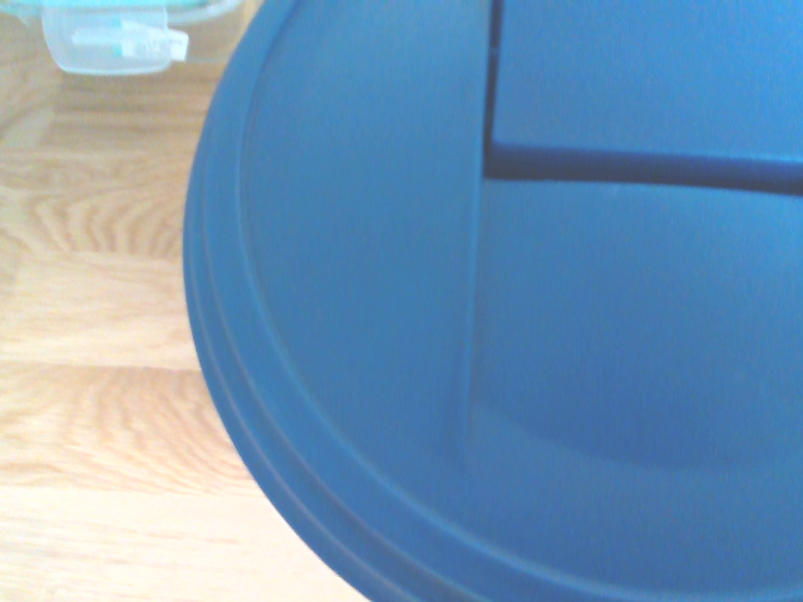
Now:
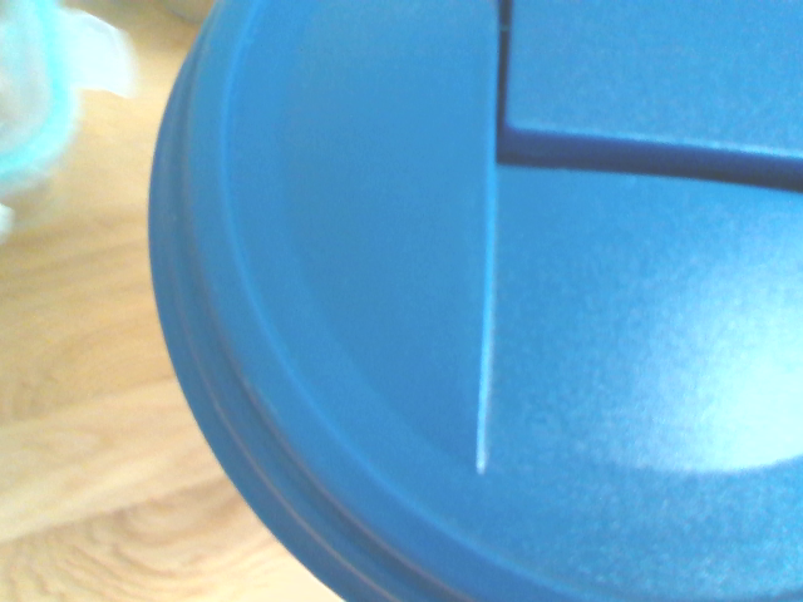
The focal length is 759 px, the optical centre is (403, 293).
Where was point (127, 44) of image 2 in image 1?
out of view
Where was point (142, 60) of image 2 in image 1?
out of view
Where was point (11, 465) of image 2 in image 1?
[132, 295]
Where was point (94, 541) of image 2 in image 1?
[179, 390]
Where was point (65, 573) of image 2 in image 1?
[146, 411]
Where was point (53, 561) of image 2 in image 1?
[139, 395]
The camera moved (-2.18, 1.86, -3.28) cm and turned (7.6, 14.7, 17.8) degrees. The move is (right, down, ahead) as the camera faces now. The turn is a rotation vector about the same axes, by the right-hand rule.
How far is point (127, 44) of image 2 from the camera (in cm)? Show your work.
Match in image 1: out of view, so can't triangulate
Depth by eye ≈ 44.3 cm
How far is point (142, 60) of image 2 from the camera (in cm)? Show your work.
Match in image 1: out of view, so can't triangulate
Depth by eye ≈ 44.0 cm
